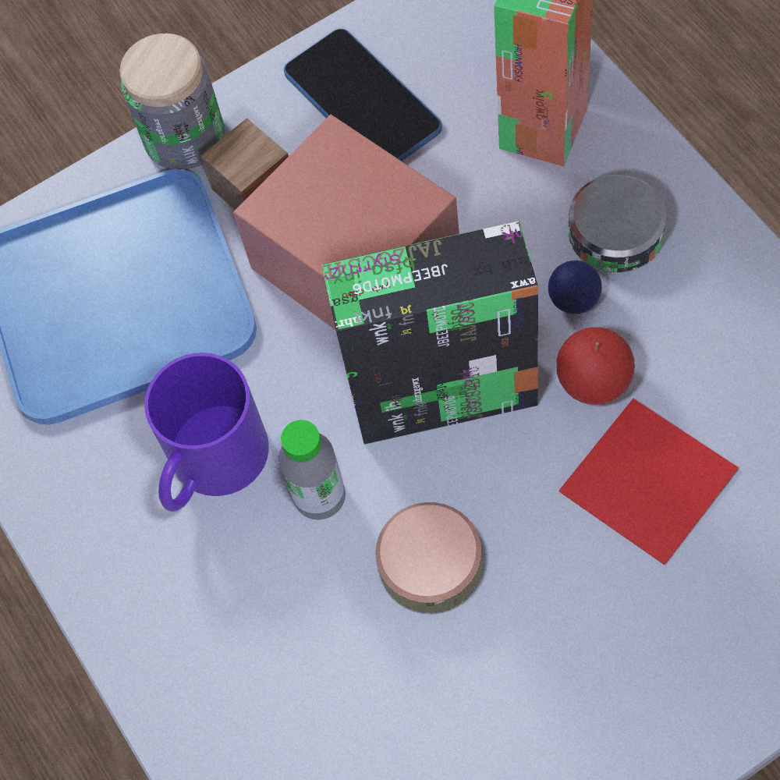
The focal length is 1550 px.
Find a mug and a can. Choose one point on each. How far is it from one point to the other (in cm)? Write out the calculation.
Mug: at (201, 416), depth ≈ 134.3 cm
Can: at (429, 557), depth ≈ 123.8 cm
Gap in the image plane ≈ 22.3 cm
Depth gap = 134.3 - 123.8 = 10.5 cm
Distance = √(gap in the image plane² + depth gap²) = √(22.3² + 10.5²) = 24.6 cm
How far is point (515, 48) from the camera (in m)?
1.299
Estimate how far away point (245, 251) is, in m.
1.417
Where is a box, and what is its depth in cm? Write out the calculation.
Location: (437, 331)
Edges: (342, 354), (537, 311)
Size in the image = √((537 - 342)² + (354 - 311)²) = 200 px
Actual size ≈ 15.1 cm
Depth = focal length · actual size / size in the image = 1550 · 15.1 / 200 = 117.0 cm
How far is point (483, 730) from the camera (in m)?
1.210
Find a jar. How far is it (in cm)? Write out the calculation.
Location: (171, 100)
Edges: (150, 36), (193, 167)
Size in the image = √((193 - 150)² + (167 - 36)²) = 138 px
Actual size ≈ 12.8 cm
Depth = focal length · actual size / size in the image = 1550 · 12.8 / 138 = 143.8 cm
